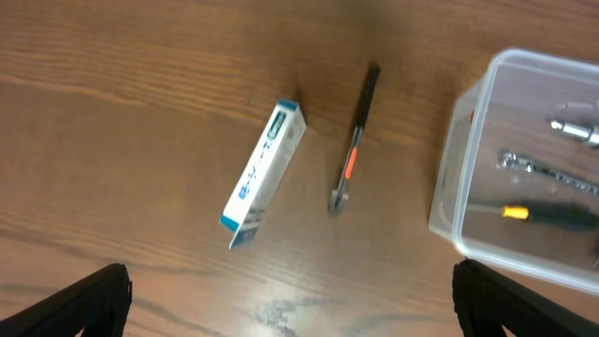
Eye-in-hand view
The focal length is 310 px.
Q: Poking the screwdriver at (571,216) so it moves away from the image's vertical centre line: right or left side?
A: Left.
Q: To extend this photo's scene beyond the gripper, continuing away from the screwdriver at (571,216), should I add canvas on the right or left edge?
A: Left.
